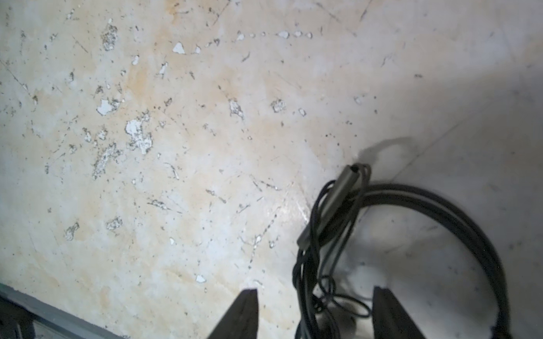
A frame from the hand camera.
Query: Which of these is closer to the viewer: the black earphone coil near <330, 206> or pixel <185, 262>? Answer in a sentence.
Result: The black earphone coil near <330, 206> is the nearer one.
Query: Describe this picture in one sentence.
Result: A coiled black cable lies on a worn, pale surface with scratches and chipped patches, with the dark tips of a gripper showing at the bottom edge.
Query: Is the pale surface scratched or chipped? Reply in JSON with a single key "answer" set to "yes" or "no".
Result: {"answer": "yes"}
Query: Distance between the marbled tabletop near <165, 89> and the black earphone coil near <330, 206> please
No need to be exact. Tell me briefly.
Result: About 0.11m apart.
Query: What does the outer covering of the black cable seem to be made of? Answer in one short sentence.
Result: It seems to be made of flexible plastic or rubber.
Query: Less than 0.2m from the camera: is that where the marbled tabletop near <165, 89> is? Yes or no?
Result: Yes
